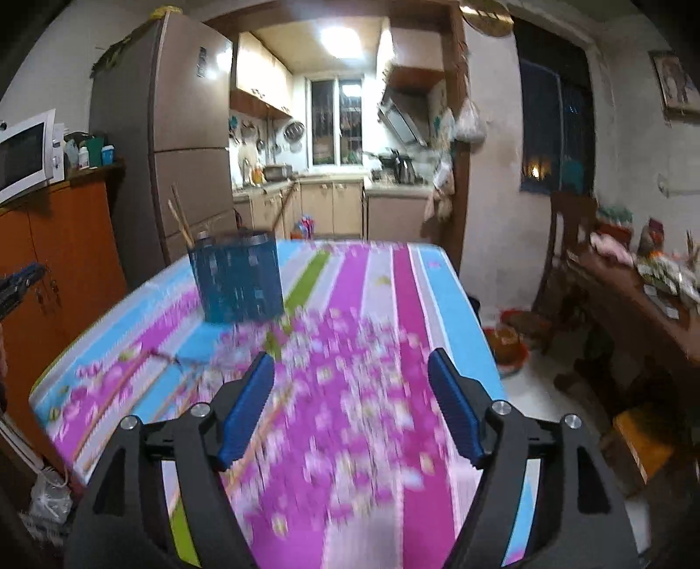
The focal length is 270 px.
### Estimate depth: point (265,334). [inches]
The distance from the camera to point (265,334) is 15.7 in.

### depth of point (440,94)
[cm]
Point (440,94) is at a depth of 153.1 cm.

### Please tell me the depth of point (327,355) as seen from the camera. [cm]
Point (327,355) is at a depth of 35.9 cm.

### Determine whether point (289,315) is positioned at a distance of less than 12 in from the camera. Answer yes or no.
No

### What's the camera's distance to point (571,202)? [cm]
In this image, the depth of point (571,202) is roughly 127.6 cm.

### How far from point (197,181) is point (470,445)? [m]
Point (470,445) and point (197,181) sit about 1.321 m from each other.

